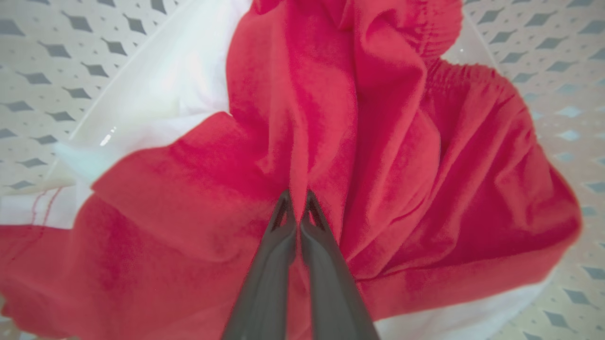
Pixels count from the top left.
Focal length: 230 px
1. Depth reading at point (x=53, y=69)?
0.082 m
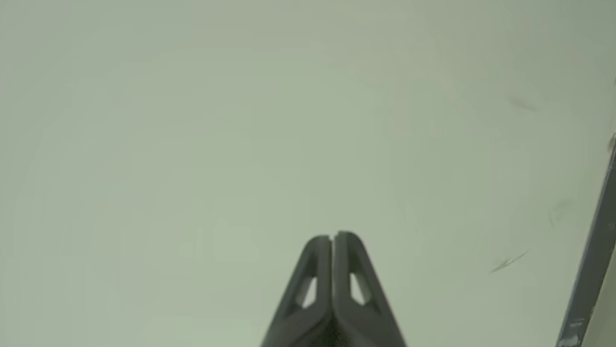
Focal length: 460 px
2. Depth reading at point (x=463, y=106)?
0.559 m
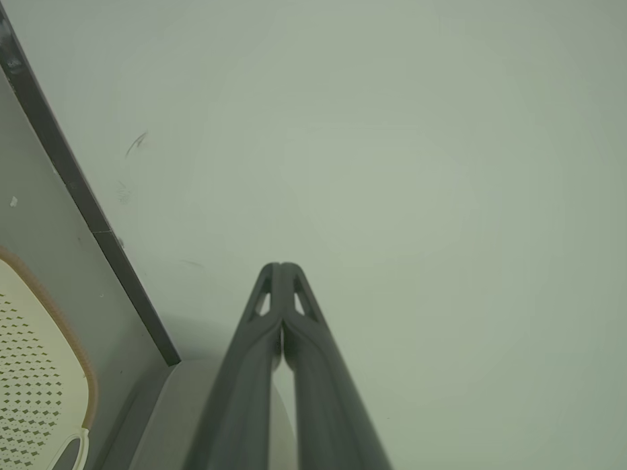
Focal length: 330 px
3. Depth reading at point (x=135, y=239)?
0.656 m
